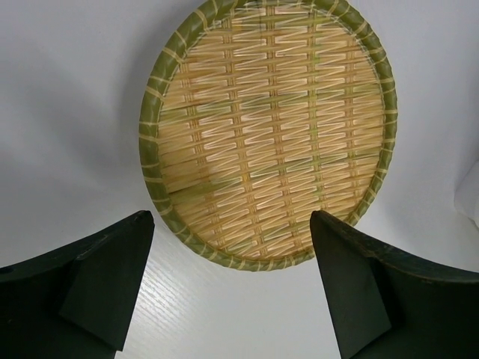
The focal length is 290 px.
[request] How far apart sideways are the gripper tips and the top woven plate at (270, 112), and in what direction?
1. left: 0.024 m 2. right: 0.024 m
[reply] 2.
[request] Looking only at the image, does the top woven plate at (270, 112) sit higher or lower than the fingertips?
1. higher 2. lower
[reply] 1.
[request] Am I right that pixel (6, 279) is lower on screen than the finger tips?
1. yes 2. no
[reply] 1.
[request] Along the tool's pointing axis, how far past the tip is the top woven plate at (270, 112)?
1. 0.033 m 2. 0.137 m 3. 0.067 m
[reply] 3.
